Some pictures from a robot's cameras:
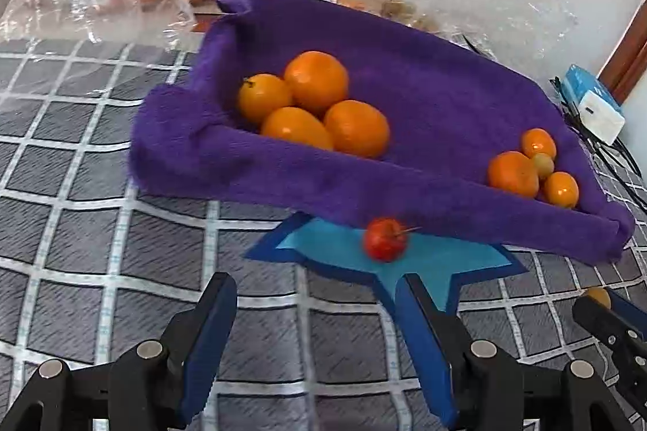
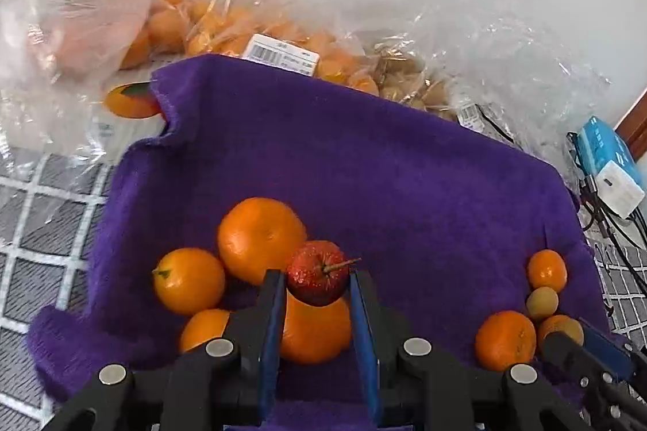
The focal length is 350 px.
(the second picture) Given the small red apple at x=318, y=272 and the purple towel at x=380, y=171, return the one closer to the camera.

small red apple

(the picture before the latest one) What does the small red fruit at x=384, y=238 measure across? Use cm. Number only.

2.2

